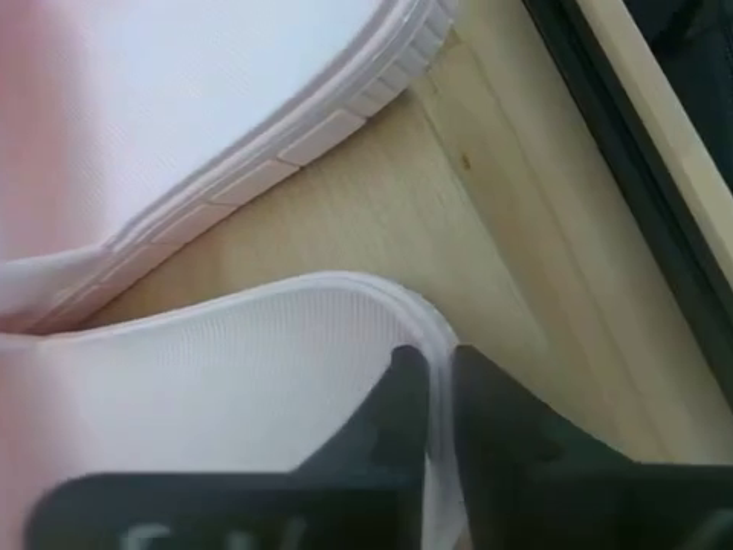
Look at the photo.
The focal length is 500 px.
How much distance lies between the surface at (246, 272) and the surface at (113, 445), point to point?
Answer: Approx. 6.0 centimetres
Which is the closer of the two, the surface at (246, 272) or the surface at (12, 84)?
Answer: The surface at (246, 272)
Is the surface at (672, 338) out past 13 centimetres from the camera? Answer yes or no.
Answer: Yes
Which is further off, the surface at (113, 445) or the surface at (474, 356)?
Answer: The surface at (113, 445)
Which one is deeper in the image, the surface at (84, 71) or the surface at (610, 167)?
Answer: The surface at (610, 167)
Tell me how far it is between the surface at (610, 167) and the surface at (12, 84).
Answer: Approx. 25.2 centimetres
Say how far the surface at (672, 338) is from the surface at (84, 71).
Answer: Approx. 26.4 centimetres
